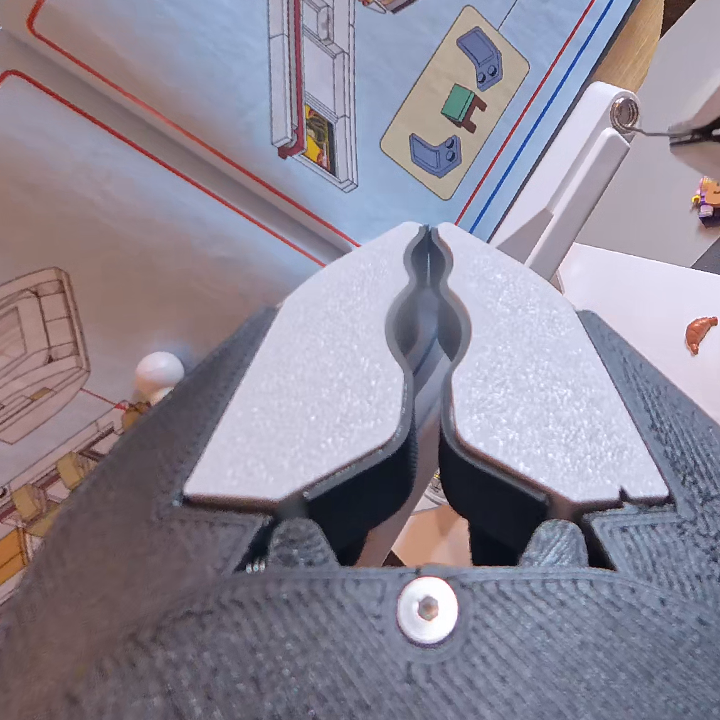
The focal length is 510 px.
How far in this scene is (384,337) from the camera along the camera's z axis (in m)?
0.090

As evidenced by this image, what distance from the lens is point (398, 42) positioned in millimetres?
124

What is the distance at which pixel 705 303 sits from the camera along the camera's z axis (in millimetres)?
244

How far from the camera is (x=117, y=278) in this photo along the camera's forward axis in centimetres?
12.2

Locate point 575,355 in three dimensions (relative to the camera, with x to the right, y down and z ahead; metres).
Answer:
(0.037, -0.001, 0.083)

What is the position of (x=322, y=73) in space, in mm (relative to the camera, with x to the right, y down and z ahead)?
(-9, -73, 119)

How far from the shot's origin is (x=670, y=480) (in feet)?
0.214

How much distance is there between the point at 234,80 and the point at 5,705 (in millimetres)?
109

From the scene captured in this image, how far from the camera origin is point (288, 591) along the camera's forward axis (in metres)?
0.058

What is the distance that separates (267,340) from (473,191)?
0.085 m

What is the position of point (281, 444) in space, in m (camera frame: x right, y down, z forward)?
(-0.010, 0.011, 0.076)

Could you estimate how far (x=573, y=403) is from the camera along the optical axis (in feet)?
0.248

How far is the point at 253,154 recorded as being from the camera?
118 mm

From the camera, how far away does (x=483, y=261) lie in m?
0.104
